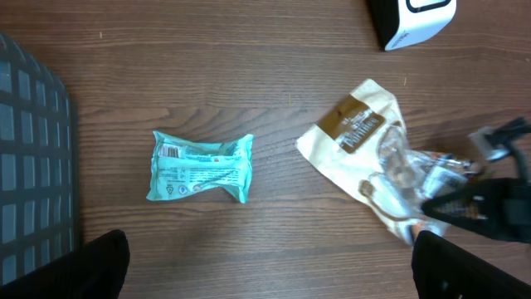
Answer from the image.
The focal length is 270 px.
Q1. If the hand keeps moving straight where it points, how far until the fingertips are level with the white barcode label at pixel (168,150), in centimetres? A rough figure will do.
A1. That'd be 22 centimetres.

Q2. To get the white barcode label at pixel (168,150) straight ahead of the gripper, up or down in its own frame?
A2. In the tool frame, the vertical direction toward the white barcode label at pixel (168,150) is down.

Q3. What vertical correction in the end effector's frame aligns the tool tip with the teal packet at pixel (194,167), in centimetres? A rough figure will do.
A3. The gripper's vertical error to the teal packet at pixel (194,167), expressed in its own frame, is 9 centimetres down.

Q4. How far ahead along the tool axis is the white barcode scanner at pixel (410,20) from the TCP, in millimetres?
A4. 316 millimetres more.

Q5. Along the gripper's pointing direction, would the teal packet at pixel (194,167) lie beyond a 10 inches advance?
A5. no

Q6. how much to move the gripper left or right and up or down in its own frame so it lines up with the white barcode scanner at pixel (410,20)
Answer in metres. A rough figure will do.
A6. The gripper should go 0.19 metres right and 0.07 metres up.

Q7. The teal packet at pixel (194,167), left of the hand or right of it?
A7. Should be left.

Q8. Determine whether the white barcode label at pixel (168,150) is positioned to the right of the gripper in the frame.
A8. no

